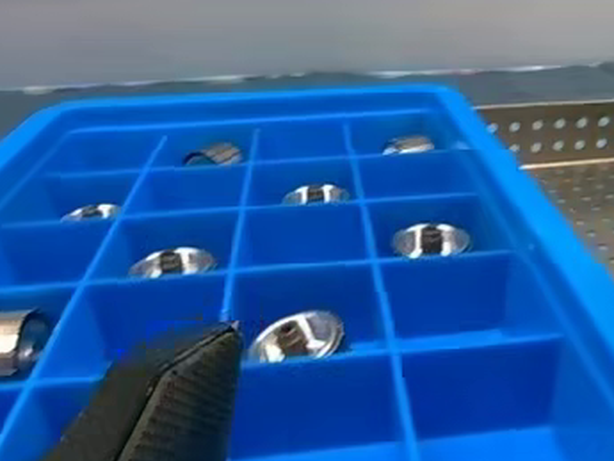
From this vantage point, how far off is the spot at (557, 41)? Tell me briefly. The camera sees the spot at (557, 41) at a depth of 626 mm.
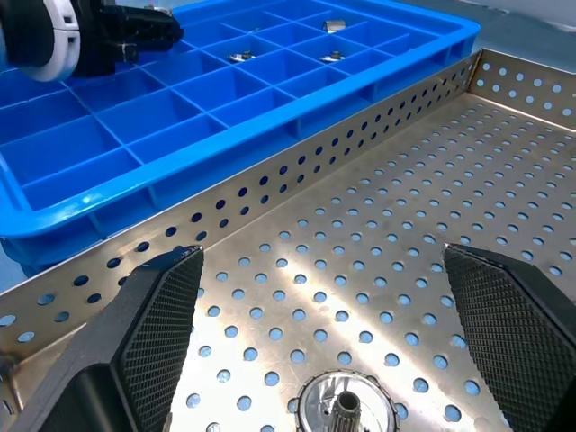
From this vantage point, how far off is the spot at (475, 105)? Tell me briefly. The camera sees the spot at (475, 105) at a depth of 339 mm.
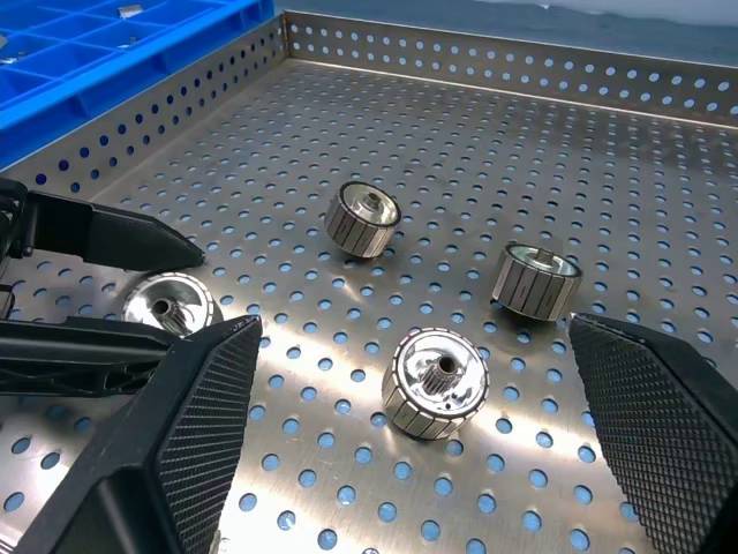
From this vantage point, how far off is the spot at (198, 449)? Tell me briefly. The camera sees the spot at (198, 449) at a depth of 69 mm.
